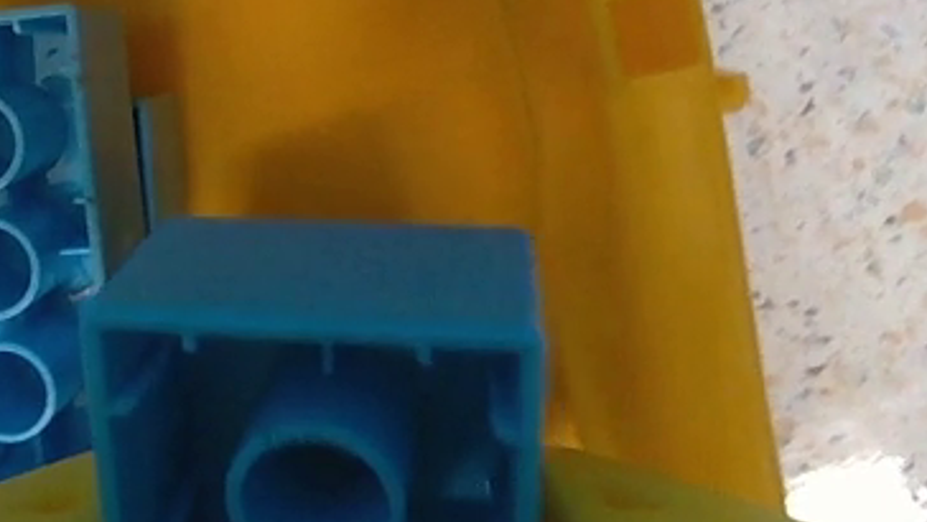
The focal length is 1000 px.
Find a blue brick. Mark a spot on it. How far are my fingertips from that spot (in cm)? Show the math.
Where the fingertips would meet: pixel (334, 497), depth ≈ 9.3 cm
Blue brick: pixel (317, 398), depth ≈ 7.6 cm
Forward = object depth − fingertip depth = 7.6 − 9.3 = -1.7 cm
Right of the fingertips ≈ -0.2 cm
Down from the fingertips ≈ -1.4 cm
Straight-line distance = √(forward² + right² + down²) = √((-1.7)² + (-0.2)² + (-1.4)²) = 2.2 cm
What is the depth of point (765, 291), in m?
0.161
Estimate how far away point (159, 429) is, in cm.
7.9
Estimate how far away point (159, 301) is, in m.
0.073
